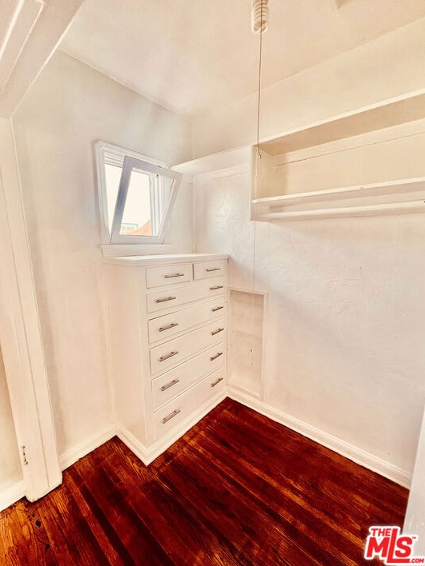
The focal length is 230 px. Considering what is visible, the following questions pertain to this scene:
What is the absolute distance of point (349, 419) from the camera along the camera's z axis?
1606mm

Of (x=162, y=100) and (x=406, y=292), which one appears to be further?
(x=162, y=100)

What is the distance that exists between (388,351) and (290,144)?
4.74 ft

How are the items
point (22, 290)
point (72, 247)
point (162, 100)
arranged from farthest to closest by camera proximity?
point (162, 100) > point (72, 247) > point (22, 290)

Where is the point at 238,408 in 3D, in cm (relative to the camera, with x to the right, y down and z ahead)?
(24, 115, 211)

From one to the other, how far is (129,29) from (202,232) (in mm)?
1372

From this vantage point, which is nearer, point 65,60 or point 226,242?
point 65,60

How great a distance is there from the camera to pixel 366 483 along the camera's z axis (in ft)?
4.73

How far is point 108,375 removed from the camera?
1767 mm

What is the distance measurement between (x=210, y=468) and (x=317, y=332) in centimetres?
118

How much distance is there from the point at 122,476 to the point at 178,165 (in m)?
2.25

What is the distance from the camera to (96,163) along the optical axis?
1550 millimetres

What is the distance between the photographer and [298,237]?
1.68 m

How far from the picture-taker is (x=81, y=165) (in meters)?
1.50

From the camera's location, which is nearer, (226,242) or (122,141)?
(122,141)

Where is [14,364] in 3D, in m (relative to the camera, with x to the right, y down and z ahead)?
(-1.08, 0.45, 1.26)

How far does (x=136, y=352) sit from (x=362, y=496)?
1.62 m

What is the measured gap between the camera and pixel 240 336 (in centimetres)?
221

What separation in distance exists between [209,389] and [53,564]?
127 centimetres

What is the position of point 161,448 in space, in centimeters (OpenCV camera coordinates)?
(-37, 118, 164)

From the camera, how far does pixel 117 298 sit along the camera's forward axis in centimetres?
159

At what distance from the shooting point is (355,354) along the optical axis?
5.01ft

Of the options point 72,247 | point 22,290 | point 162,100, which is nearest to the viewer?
point 22,290
